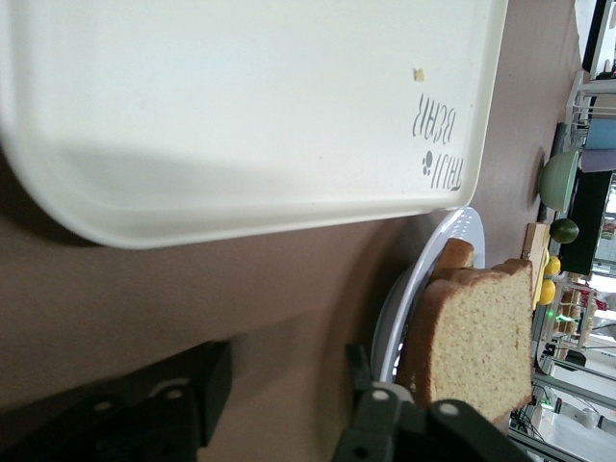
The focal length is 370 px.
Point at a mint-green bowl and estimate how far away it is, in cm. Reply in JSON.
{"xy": [556, 177], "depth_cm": 78.7}
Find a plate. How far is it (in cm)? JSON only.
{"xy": [463, 223], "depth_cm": 29.1}
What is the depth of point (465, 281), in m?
0.238
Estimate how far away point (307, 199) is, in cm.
18.1
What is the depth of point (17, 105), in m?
0.086
